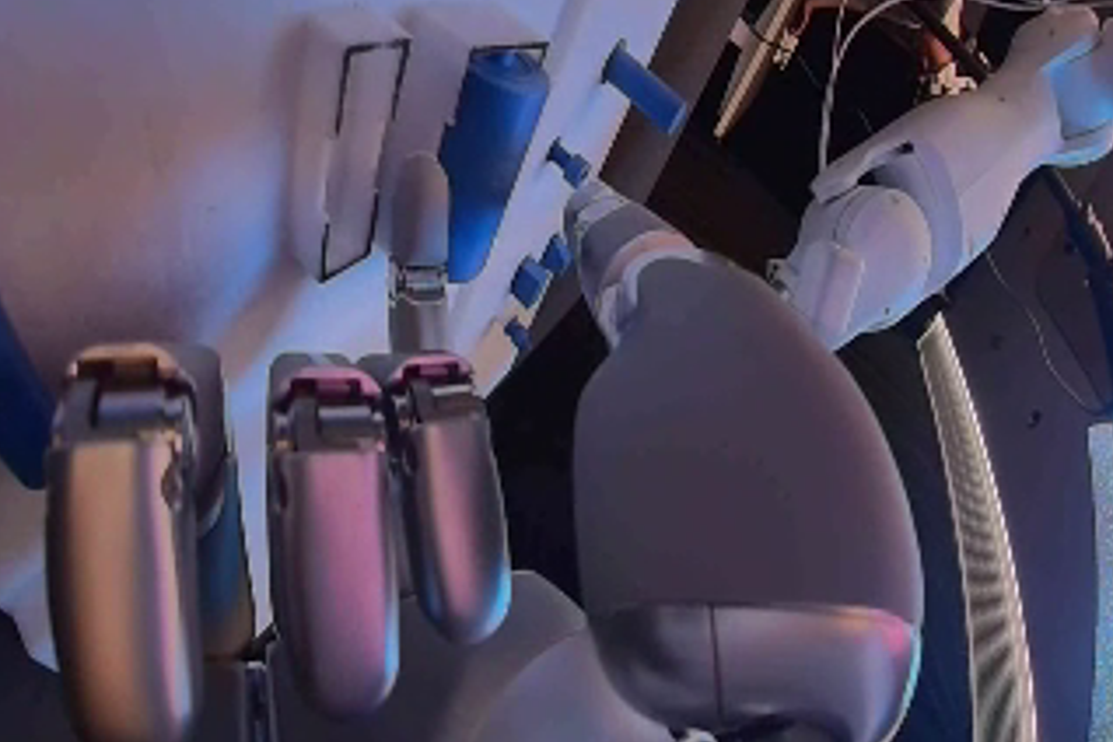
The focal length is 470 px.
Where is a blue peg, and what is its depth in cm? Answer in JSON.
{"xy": [491, 155], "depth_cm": 12.1}
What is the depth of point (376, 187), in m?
0.117
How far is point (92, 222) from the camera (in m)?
0.067
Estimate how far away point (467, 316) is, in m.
0.260
